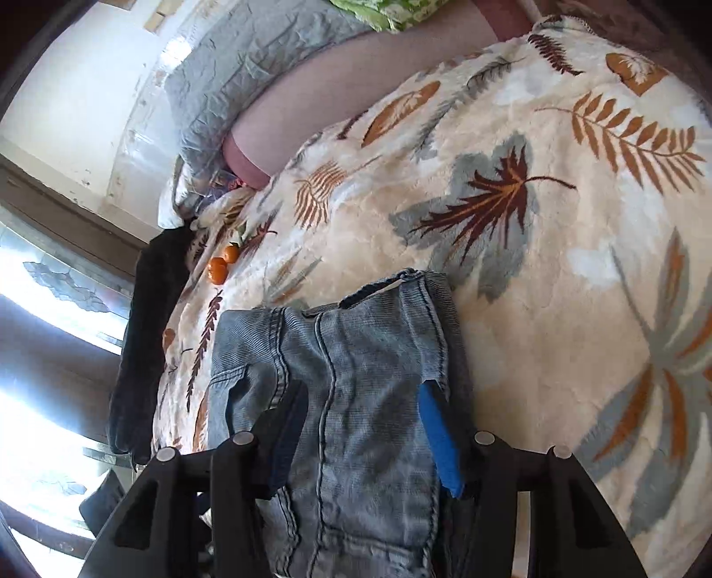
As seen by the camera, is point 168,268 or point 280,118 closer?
point 280,118

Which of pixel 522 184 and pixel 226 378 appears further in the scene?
pixel 226 378

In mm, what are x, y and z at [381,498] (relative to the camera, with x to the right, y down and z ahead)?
(12, 97, 100)

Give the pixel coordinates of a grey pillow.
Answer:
(249, 75)

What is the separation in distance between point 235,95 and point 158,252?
50.8cm

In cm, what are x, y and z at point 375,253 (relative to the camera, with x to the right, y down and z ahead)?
(1.6, -2.9, 22.1)

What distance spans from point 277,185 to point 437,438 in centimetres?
53.4

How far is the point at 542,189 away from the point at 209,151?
735 mm

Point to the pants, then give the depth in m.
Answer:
(370, 356), 0.140 m

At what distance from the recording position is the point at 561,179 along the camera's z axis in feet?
0.462

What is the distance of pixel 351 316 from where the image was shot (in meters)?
0.149

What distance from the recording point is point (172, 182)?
671mm

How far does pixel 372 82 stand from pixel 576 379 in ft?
1.845

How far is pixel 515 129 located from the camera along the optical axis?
0.606ft

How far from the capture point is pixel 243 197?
0.650 metres

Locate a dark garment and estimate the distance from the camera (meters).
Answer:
[151, 334], 0.562 meters

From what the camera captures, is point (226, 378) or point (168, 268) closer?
point (226, 378)

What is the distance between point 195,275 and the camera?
1.899 ft

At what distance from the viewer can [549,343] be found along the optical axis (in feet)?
0.368

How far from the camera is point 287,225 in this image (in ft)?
1.261
